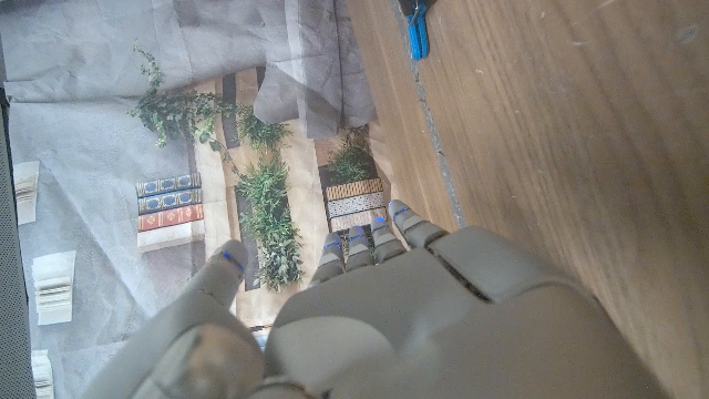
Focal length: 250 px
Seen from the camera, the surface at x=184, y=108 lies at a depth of 53 centimeters.
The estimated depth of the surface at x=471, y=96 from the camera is 19 centimeters.
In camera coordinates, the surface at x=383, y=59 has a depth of 39 centimeters.
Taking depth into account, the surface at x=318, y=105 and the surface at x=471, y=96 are 41 centimeters apart.
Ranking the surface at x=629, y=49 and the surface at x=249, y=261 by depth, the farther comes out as the surface at x=249, y=261.
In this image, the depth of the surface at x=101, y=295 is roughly 50 centimeters.
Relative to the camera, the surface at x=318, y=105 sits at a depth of 55 centimeters.
